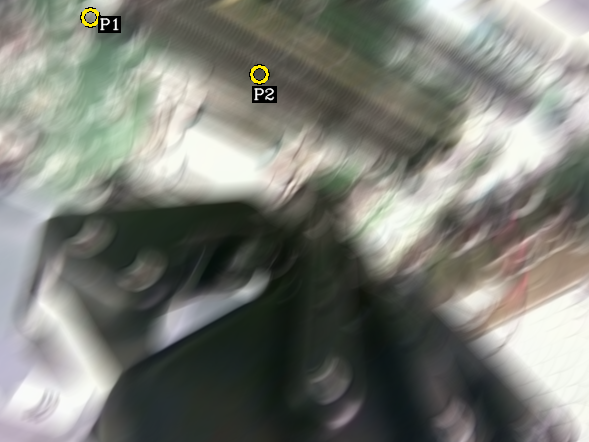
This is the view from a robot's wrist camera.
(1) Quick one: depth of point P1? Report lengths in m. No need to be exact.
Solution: It's roughly 0.14 m from the lens.
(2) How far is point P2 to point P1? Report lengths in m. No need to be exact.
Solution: Best guess: 0.07 m.
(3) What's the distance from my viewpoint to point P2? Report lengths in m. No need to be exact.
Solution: Around 0.16 m.
